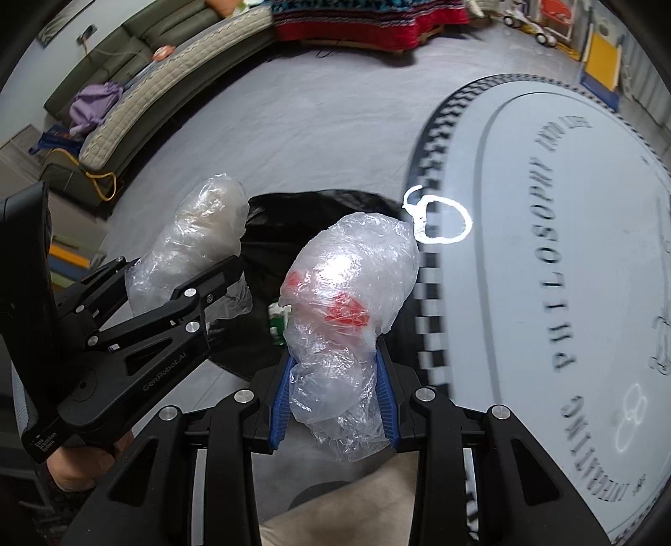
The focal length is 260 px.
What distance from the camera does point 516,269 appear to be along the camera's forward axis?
17.0 cm

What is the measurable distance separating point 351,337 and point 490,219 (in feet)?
0.557

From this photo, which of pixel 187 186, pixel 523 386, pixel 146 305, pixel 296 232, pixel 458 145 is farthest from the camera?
pixel 187 186

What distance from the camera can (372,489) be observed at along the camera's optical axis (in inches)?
8.37

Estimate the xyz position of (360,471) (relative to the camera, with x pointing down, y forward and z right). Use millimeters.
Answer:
(451, 495, 61)

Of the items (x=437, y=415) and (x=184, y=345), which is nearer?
(x=437, y=415)

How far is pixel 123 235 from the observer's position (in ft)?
3.085

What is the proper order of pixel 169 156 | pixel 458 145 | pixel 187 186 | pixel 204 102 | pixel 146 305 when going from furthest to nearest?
pixel 204 102 → pixel 169 156 → pixel 187 186 → pixel 458 145 → pixel 146 305

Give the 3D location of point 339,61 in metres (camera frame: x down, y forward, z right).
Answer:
(-1.174, 0.993, 0.025)

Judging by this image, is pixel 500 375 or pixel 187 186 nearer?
pixel 500 375

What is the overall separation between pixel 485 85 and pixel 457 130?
142 millimetres

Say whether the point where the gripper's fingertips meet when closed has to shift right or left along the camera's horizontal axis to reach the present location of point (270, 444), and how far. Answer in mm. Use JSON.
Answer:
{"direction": "left", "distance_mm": 19}

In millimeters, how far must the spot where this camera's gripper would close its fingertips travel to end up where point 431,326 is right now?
80

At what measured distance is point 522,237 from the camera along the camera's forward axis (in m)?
0.175

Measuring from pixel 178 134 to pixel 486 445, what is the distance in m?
1.666

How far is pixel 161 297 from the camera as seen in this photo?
0.402ft

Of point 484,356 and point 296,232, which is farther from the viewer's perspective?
point 296,232

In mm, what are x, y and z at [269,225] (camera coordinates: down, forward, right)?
(-119, 511, -135)

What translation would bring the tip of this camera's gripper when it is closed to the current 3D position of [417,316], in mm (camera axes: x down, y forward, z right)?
(-12, 47, 58)

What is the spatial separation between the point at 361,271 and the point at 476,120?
0.261 m

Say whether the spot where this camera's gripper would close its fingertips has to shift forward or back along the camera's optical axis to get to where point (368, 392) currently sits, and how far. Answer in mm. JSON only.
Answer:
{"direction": "back", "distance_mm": 30}

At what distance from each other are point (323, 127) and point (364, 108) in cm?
18.1

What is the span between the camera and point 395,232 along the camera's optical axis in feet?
0.406

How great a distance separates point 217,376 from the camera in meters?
0.641

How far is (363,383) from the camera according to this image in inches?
3.90

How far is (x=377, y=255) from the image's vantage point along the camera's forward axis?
0.113 m

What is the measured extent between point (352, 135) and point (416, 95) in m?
0.370
